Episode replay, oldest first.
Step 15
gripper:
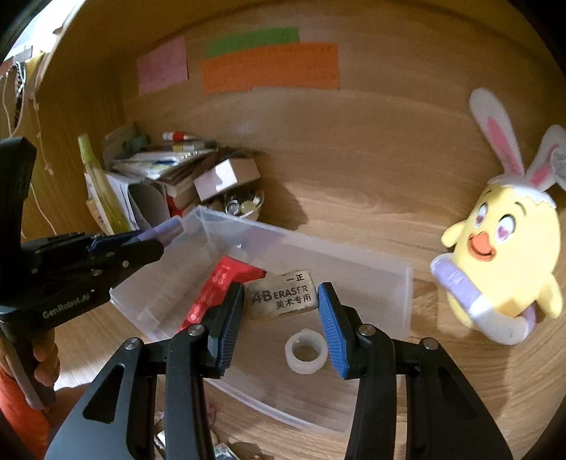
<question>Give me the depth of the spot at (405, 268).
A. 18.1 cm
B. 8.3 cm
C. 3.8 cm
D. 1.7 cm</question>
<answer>A</answer>
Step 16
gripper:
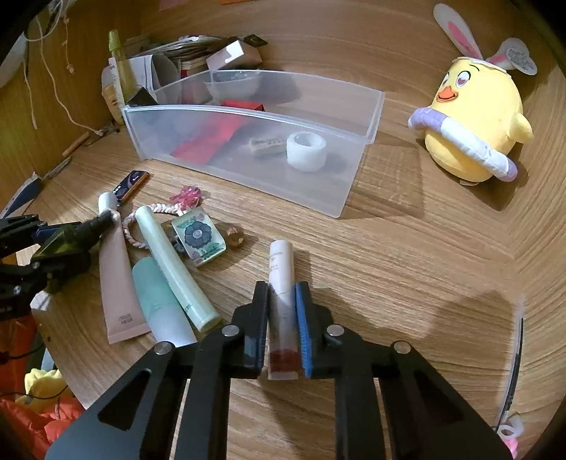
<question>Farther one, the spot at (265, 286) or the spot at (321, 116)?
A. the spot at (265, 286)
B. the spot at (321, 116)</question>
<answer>B</answer>
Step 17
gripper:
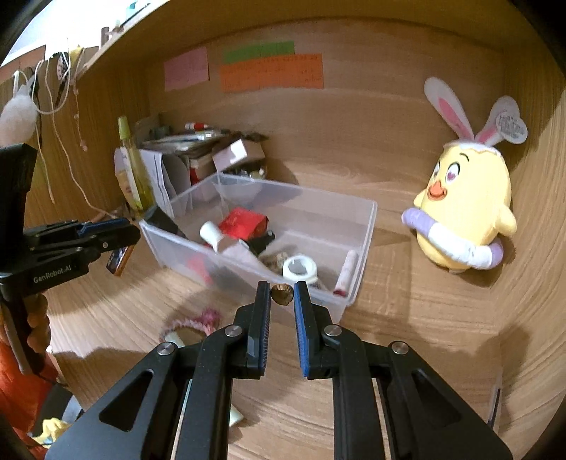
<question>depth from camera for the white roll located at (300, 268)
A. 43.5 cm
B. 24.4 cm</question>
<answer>B</answer>
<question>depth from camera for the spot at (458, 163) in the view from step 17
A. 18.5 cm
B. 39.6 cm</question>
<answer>A</answer>
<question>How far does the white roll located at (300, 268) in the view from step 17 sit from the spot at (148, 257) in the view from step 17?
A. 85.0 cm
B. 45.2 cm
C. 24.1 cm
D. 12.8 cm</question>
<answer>C</answer>
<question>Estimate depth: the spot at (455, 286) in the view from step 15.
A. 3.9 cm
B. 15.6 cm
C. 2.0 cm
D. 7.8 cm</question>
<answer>B</answer>
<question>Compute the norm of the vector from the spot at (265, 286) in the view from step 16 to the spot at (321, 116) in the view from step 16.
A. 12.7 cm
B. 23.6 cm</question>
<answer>B</answer>
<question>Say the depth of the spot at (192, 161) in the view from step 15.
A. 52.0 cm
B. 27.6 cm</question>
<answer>B</answer>
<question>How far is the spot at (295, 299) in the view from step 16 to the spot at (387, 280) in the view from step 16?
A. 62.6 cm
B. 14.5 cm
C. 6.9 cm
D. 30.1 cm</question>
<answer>C</answer>
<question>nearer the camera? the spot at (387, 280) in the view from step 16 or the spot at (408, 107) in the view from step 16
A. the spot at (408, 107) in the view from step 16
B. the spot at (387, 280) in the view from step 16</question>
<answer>B</answer>
